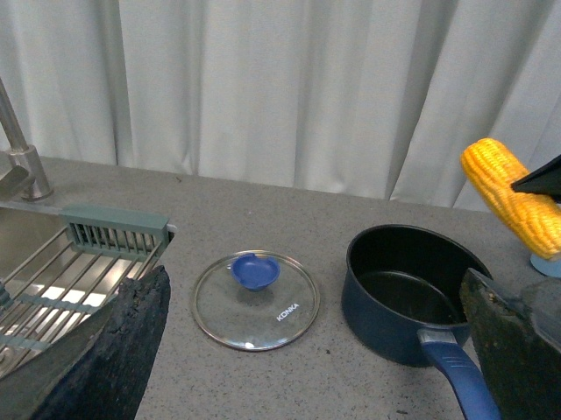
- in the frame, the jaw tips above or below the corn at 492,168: Below
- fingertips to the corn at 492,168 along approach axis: 9 inches
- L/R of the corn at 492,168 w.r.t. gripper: Right
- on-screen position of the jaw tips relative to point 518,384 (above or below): Above
